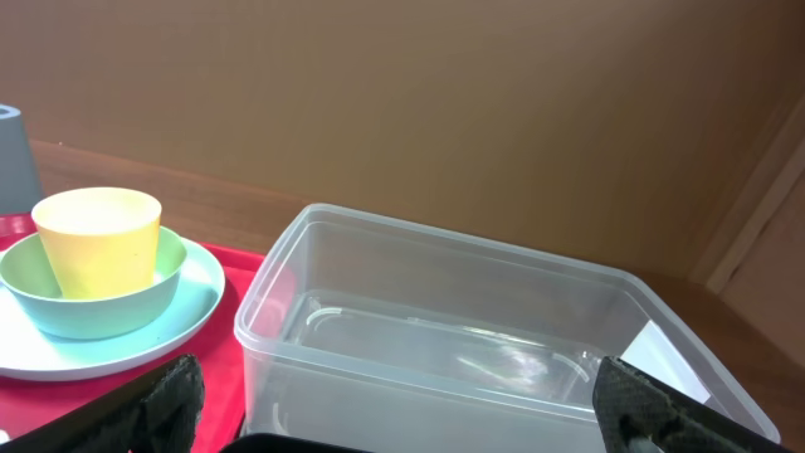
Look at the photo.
(1) Gripper shoves the yellow cup sideways, camera view: which way does it go, right or left?
Solution: left
(2) Seen from the wrist camera, if a straight sideways move brings the gripper against the yellow cup, which side of the yellow cup, left or right, gets touched?
Solution: right
